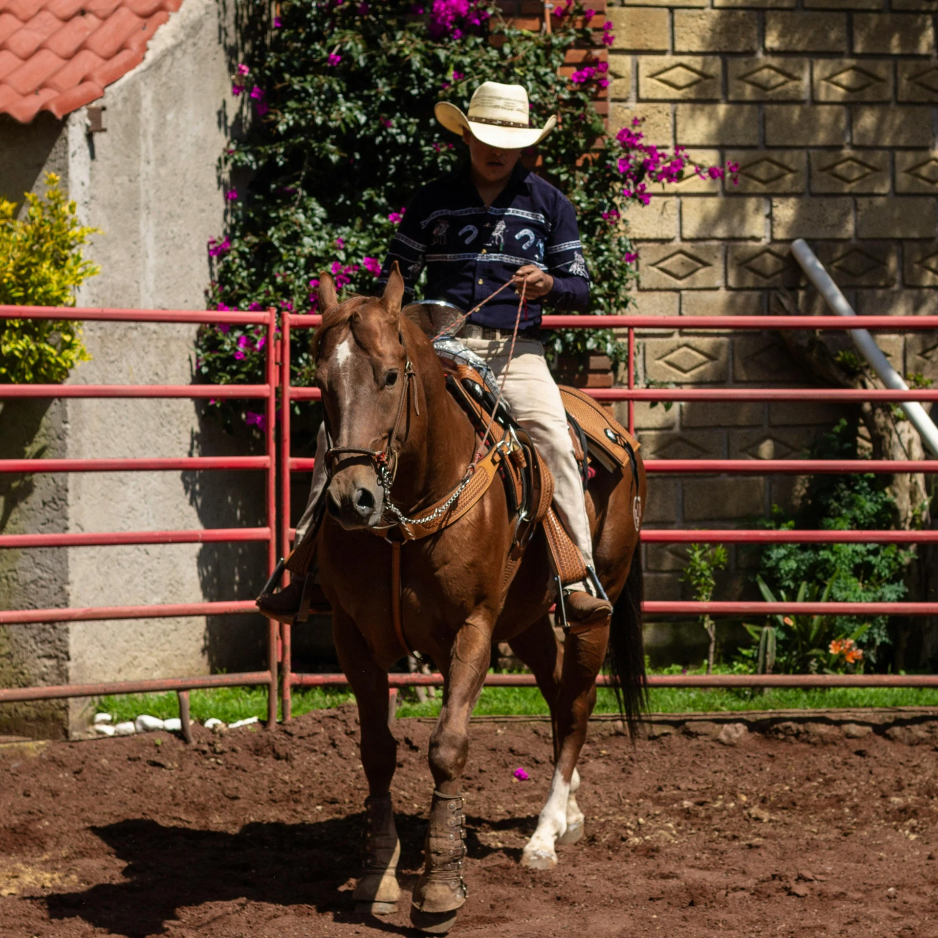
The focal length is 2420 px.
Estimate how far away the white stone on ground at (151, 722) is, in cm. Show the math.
Endpoints: (134, 723), (164, 722)
True span ≈ 16.2 cm
Apparent span = √((164 − 134)² + (723 − 722)²) = 30 px
Depth = focal length × true span ÷ apparent span = 2420 × 16.2 ÷ 30 = 1306.8 cm
